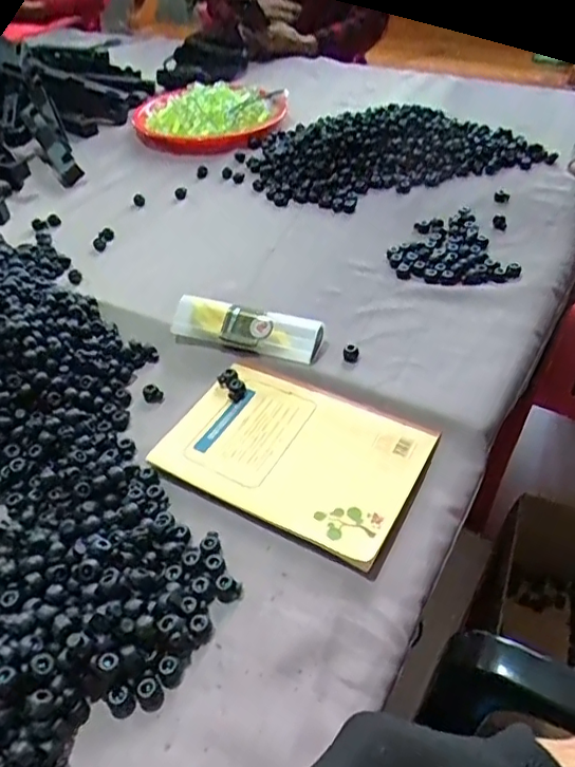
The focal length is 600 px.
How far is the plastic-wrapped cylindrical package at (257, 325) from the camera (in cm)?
58.5
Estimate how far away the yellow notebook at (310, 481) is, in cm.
49.9
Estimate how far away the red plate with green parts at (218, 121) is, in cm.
98.6
